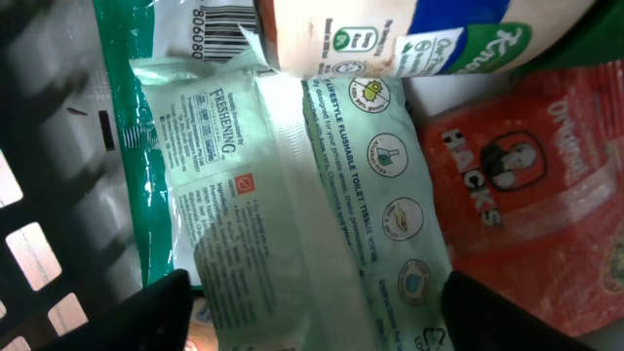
(1) Checking: how far is the pale green wipes pack at (373, 172) from my camera right now? No need to be exact. Tell me briefly.
Solution: It's roughly 9 cm from the lens.
(2) Tell me the horizontal and vertical moves to align the end effector with the pale green wipes pack at (373, 172). No need to be exact. Tell me briefly.
Solution: Correction is 2 cm right and 3 cm up.
